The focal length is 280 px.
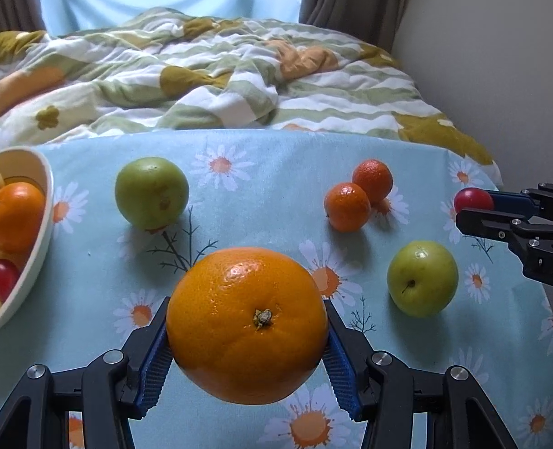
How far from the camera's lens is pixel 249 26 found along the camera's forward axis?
81.9cm

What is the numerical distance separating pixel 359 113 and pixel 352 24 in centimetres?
84.2

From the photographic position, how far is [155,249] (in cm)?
18.8

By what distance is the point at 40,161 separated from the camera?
0.172 metres

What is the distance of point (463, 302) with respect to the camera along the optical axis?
0.202 m

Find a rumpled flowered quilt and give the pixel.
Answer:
(205,77)

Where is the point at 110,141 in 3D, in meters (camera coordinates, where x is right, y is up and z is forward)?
(-0.166, 0.087, 0.240)

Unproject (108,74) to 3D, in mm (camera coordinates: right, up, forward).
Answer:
(-450, 424, 586)

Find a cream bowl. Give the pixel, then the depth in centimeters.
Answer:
(38,245), 13.6 centimeters

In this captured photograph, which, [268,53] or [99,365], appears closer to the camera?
[99,365]

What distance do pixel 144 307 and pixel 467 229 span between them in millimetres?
226

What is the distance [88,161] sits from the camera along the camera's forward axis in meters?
0.223

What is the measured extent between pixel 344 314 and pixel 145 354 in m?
0.145

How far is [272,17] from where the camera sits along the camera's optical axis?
1132mm

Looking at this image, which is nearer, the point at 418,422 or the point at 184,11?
the point at 418,422

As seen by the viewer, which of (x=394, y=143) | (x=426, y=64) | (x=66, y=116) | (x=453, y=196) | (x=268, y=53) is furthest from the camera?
(x=426, y=64)

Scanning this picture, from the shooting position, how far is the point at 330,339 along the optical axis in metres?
0.092

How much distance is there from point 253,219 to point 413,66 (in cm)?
115.2

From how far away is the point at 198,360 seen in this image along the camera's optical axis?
73mm
